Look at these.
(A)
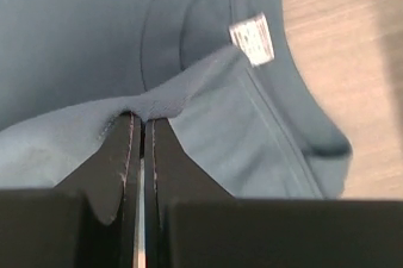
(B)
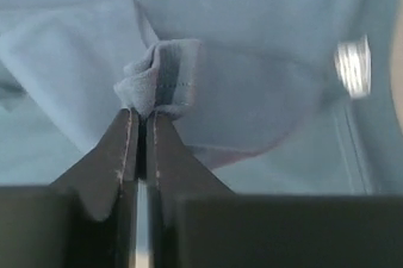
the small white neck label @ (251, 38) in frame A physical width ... 22 mm
